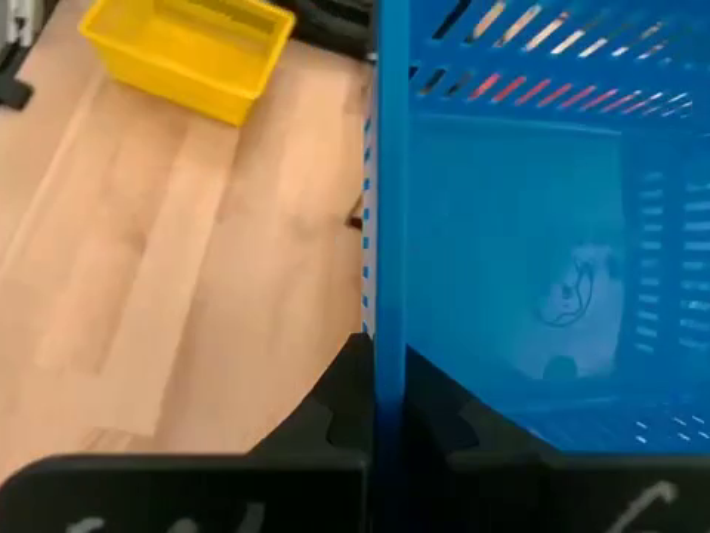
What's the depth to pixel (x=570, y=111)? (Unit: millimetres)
208
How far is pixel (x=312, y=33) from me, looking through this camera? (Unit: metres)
0.498
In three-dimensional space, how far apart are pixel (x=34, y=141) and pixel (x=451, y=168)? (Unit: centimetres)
36.0
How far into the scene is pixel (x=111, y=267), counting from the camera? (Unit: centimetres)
36.1
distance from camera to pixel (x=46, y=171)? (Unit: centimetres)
37.5
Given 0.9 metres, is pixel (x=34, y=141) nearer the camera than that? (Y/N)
Y.
